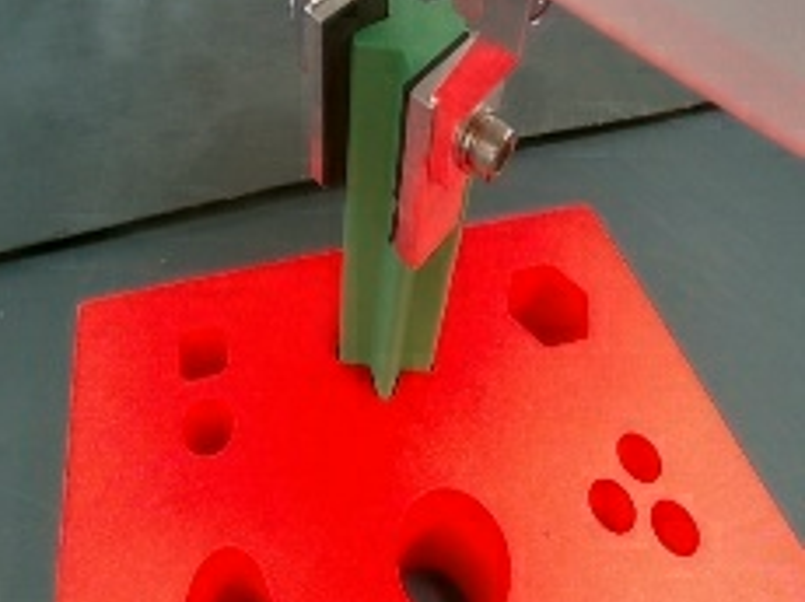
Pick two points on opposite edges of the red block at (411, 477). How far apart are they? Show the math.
True size ≈ 23.1 cm
Edge pixels: (68, 477), (754, 477)
Apparent size = 754 − 68 = 686 px
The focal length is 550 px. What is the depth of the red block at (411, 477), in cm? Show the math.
Depth = focal length × true size / apparent size = 550 × 23.1 / 686 = 18.5 cm
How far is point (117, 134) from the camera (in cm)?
29.9
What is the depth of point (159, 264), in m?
0.296
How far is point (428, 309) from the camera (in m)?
0.177
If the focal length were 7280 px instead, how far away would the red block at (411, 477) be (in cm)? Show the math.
Depth = focal length × true size / apparent size = 7280 × 23.1 / 686 = 245.1 cm
